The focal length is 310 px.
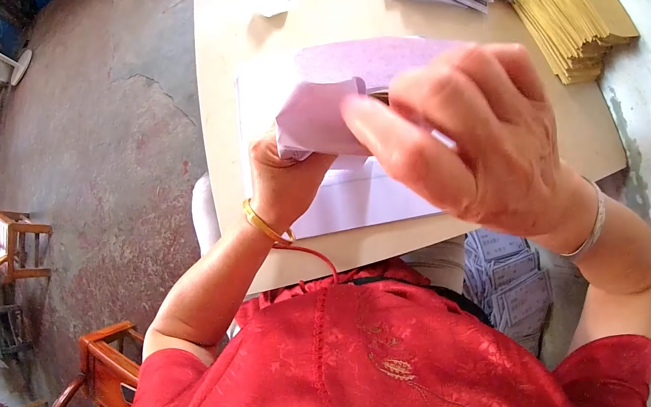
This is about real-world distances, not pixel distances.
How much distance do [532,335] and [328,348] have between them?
3.435 feet

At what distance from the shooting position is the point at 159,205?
114.0 cm

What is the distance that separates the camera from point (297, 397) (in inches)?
7.43

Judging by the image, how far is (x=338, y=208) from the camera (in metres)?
0.415

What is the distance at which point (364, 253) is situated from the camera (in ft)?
1.384

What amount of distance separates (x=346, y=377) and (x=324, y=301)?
100mm

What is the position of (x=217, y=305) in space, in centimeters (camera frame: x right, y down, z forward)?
(-11.6, 10.9, 29.9)

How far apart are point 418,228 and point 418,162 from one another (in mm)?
341

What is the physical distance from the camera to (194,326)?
0.987ft

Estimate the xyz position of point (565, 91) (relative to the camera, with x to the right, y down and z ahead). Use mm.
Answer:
(477, -225, 437)

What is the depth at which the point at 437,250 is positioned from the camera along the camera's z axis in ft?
1.795

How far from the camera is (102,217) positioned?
1.179 m

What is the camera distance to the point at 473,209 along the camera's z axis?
115 mm

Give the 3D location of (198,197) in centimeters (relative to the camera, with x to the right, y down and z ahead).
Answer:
(-26.7, -1.2, 59.9)

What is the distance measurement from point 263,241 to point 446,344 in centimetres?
19.3

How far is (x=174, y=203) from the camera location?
114.1 cm
